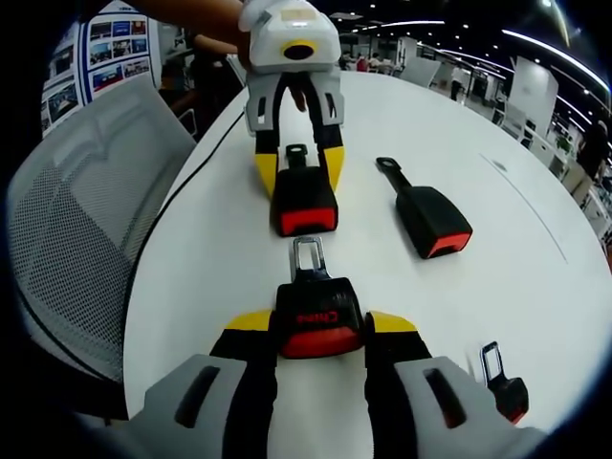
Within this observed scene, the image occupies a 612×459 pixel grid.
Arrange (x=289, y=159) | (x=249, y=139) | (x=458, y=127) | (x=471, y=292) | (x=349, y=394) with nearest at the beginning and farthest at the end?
(x=349, y=394) < (x=471, y=292) < (x=289, y=159) < (x=249, y=139) < (x=458, y=127)

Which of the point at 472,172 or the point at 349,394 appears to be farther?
the point at 472,172

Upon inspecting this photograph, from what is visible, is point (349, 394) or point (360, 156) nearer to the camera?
point (349, 394)

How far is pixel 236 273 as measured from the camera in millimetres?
148

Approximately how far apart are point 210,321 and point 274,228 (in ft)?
0.32

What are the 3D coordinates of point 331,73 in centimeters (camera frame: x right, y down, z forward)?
(1.9, -15.2, 15.8)

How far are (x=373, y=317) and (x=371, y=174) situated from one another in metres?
0.18

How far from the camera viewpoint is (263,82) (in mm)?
150

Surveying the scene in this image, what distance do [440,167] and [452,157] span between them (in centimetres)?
7.3

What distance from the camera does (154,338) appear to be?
104mm

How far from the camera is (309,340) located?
9.4cm

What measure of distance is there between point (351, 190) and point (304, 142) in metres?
0.13

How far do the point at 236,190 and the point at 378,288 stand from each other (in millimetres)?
178

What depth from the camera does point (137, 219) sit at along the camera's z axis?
0.656 feet

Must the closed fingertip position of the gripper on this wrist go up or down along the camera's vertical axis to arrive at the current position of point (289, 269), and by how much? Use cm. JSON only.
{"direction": "up", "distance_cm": 2.9}

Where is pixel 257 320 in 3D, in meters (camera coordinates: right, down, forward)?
(-0.027, 0.048, 0.092)

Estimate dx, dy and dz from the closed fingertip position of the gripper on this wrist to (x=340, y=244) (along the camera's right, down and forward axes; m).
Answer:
(0.020, -0.047, 0.041)

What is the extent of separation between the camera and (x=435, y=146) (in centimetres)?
30.7

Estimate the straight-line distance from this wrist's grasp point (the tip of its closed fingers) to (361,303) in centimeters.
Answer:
3.2

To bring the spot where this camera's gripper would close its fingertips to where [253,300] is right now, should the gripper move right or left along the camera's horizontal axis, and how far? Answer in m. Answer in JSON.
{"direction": "left", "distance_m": 0.045}

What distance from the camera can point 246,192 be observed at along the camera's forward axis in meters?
0.21

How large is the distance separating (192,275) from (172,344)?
2.44 inches

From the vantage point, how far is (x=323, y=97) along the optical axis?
0.17 m

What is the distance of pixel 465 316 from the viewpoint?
0.11m

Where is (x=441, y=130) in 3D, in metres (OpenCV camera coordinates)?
(0.312, -0.231, 0.376)

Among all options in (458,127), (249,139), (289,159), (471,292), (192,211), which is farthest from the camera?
(458,127)
